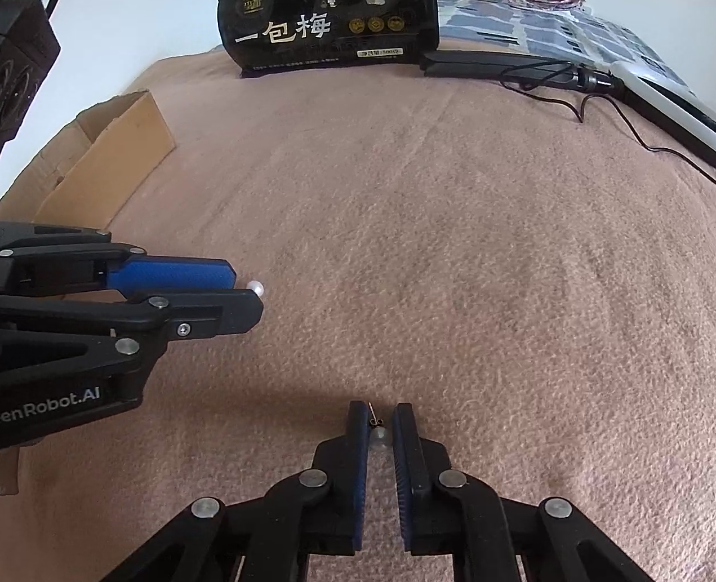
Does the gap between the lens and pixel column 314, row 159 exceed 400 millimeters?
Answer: no
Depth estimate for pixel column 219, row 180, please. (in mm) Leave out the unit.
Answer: 220
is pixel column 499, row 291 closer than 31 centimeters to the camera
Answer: yes
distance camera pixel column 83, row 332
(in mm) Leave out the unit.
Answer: 72
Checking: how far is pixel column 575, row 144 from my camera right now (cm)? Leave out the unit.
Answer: 20.7
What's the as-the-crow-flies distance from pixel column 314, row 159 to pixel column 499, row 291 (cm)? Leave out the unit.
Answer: 14.5
